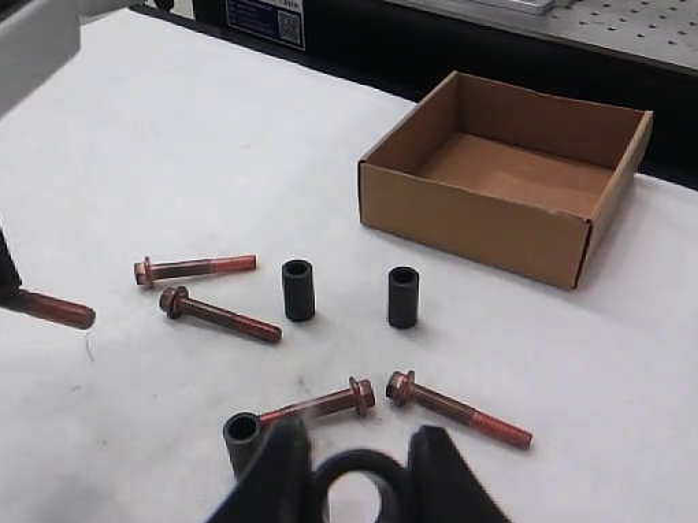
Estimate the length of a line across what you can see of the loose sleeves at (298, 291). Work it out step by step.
Physical size ≈ 3.5 cm
Opposite edges: (296, 259), (300, 322)
Apparent size = √((300 − 296)² + (322 − 259)²) = 63 px
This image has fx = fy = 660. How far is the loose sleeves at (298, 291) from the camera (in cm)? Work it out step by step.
Depth = focal length × physical size ÷ apparent size = 660 × 3.5 ÷ 63 = 36.7 cm
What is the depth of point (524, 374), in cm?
34.5
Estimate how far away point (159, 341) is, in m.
0.366
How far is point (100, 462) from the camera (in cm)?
31.0
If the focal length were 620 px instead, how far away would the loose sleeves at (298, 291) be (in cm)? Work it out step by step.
Depth = focal length × physical size ÷ apparent size = 620 × 3.5 ÷ 63 = 34.4 cm
